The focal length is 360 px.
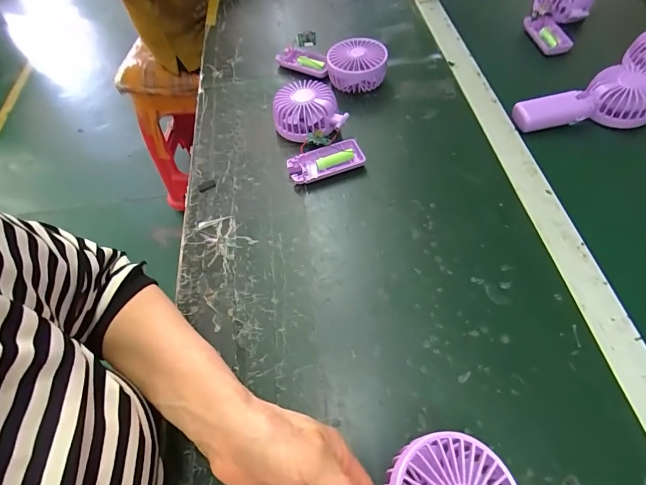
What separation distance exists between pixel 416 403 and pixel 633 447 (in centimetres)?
16.7

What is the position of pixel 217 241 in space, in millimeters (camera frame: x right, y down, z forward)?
(-123, -1, 415)

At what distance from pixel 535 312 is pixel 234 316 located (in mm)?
294

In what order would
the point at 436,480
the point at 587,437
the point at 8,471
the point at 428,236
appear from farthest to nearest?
1. the point at 428,236
2. the point at 587,437
3. the point at 436,480
4. the point at 8,471

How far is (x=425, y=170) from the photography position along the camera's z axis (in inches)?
17.58

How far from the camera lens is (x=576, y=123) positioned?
49.1 cm

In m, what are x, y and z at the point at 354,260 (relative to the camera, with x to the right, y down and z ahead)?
(0.034, 0.020, 0.386)

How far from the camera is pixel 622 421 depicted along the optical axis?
29.1cm

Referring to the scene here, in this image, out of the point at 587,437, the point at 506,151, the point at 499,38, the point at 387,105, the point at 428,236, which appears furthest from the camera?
the point at 499,38

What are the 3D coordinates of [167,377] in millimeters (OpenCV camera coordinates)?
(-114, 99, 262)

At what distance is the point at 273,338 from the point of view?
0.348 m

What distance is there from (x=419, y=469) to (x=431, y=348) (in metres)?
0.119

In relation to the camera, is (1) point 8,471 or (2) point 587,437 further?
(2) point 587,437

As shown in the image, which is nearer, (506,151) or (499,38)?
(506,151)

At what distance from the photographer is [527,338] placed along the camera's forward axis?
13.00 inches

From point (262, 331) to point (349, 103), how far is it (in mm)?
357

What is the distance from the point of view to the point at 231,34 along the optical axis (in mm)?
654

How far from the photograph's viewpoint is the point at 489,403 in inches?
11.99

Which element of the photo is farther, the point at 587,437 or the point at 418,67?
the point at 418,67

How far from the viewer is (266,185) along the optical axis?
1.513ft

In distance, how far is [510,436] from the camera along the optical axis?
0.291m

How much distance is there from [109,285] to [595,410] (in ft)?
1.374

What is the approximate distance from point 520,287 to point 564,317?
4.4 cm
